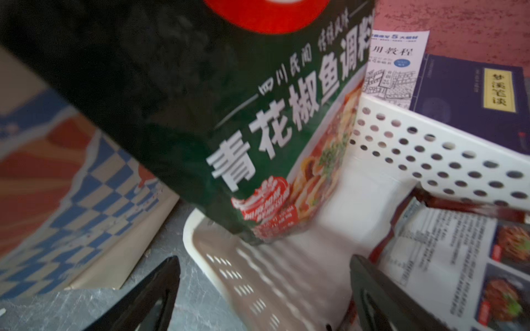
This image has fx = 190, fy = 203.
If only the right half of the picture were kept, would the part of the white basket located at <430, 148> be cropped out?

no

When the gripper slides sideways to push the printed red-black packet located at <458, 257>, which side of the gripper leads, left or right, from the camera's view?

right

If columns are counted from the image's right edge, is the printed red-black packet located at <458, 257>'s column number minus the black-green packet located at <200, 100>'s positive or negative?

negative

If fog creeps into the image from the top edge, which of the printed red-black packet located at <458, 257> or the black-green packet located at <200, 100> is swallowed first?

the black-green packet

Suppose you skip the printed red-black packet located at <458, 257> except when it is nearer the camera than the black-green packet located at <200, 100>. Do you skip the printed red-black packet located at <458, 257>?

yes

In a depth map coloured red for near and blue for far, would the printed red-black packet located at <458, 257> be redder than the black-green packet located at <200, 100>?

no

